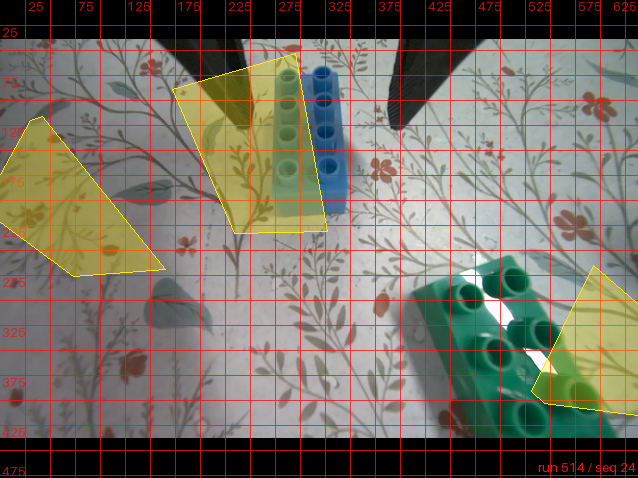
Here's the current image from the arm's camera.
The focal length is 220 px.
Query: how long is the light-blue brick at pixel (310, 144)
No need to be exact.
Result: About 6 centimetres.
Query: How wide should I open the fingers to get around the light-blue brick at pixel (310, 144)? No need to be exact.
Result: About 3 centimetres.
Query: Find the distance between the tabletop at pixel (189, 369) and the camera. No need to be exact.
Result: About 9 centimetres.
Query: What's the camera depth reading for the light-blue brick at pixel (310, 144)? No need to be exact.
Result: About 10 centimetres.
